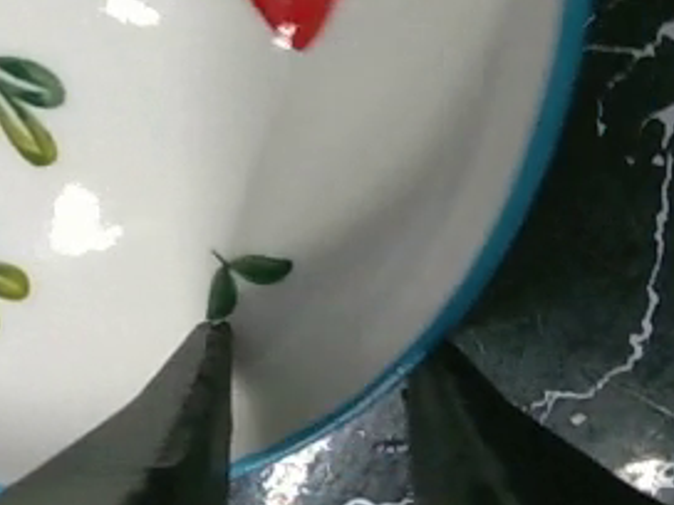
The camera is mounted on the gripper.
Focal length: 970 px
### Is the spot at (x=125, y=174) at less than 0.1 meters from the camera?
no

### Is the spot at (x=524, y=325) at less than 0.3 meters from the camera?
yes

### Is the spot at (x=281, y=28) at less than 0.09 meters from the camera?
no

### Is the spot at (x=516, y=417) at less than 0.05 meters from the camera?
no

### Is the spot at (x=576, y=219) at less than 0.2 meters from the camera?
yes

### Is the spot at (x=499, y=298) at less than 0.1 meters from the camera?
no

